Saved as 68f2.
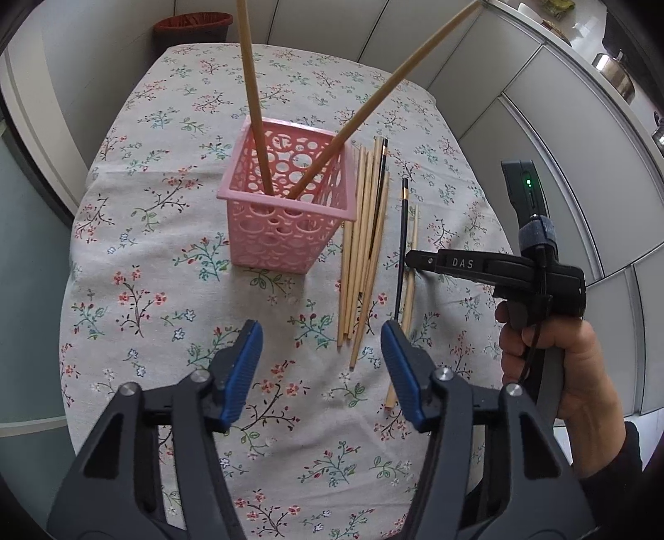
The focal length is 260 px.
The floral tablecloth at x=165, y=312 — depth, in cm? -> 17.6 cm.
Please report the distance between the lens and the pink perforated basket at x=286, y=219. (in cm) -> 15.1 cm.
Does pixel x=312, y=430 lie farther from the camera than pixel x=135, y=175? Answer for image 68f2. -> No.
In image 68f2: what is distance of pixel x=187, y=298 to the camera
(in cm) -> 18.7 cm.
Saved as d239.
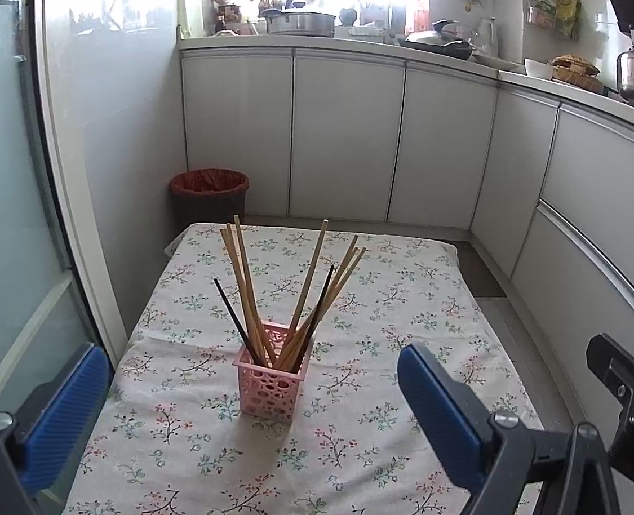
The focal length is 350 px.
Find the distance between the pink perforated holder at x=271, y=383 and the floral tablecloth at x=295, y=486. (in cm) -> 12.4 cm.
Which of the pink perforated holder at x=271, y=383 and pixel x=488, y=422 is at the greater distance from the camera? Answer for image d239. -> The pink perforated holder at x=271, y=383.
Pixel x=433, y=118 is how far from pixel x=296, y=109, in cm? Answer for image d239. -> 51.3 cm.
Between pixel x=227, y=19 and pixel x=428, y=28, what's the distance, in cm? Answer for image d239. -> 100.8 cm.
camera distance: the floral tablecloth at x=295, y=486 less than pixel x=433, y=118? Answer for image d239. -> Yes.
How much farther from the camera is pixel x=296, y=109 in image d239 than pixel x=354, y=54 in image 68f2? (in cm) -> 31.8 cm.
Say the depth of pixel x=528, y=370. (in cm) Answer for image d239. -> 89.0 cm.
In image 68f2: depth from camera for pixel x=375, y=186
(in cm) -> 29.1 cm.
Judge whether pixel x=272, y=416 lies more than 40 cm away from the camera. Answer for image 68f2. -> No.
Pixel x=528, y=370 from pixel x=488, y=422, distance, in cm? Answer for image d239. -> 107.4 cm.
